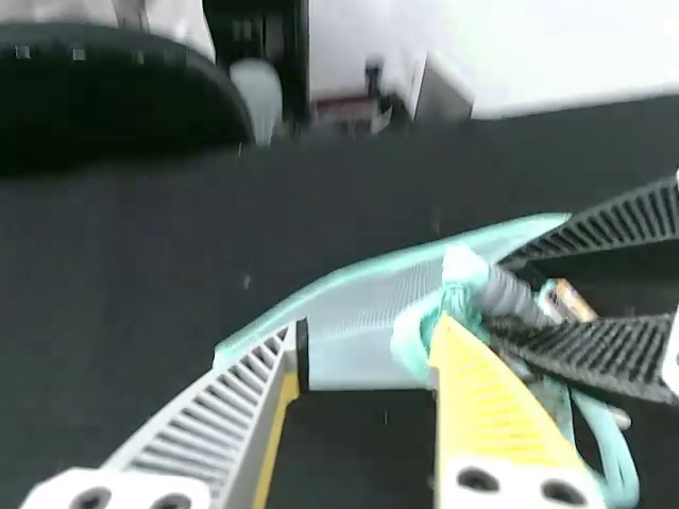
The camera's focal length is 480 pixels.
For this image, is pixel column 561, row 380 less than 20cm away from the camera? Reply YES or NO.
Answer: YES
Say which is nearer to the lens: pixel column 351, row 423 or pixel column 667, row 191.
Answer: pixel column 667, row 191
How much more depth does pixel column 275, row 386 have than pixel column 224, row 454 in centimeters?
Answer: approximately 2.0cm
